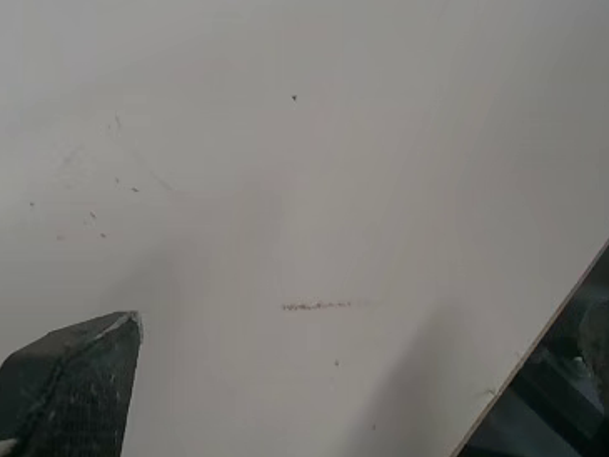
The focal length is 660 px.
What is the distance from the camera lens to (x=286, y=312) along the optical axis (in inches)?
5.67

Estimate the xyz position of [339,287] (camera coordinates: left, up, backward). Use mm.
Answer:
(-8, -14, -151)

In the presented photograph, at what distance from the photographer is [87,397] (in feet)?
0.254

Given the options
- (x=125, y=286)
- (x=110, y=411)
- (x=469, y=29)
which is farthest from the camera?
(x=469, y=29)

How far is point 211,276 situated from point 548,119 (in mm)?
113

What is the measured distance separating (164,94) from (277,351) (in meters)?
0.065

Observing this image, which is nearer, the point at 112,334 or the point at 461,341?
the point at 112,334

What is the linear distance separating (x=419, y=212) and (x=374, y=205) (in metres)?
0.012

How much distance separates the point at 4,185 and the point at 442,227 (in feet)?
0.331

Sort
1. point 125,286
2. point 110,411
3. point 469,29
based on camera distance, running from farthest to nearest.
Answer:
point 469,29 > point 125,286 > point 110,411

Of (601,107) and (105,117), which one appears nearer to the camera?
(105,117)

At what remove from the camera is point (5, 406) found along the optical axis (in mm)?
67

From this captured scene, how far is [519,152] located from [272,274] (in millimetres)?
84

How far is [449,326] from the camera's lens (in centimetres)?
15.6

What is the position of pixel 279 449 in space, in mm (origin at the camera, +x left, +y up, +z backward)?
(5, -45, -131)

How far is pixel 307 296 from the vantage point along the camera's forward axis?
14.7 centimetres

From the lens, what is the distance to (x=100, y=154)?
5.73 inches

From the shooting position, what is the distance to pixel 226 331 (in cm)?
13.8

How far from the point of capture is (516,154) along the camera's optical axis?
185 millimetres

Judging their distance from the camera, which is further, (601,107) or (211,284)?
(601,107)

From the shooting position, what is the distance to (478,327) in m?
0.159

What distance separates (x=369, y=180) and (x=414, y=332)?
0.128ft

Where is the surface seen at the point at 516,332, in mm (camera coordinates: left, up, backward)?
(-53, -26, -162)
